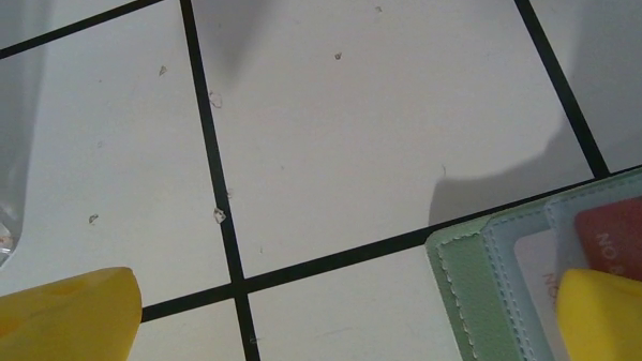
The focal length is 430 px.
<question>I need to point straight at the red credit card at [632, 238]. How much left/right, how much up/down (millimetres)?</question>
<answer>63mm to the right / 11mm up</answer>
